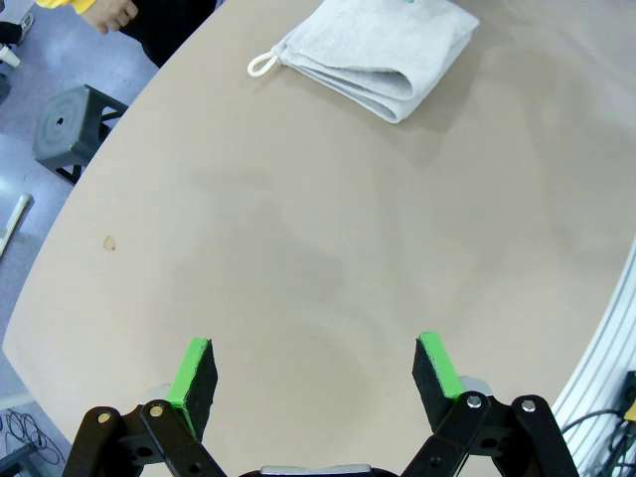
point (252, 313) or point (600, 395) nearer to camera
point (252, 313)
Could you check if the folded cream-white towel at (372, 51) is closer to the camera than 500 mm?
yes
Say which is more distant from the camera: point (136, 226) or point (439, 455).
point (136, 226)
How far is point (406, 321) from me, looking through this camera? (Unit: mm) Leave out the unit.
323
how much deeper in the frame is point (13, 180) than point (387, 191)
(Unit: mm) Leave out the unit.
1063
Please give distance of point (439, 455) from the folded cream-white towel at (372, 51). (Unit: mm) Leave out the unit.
384
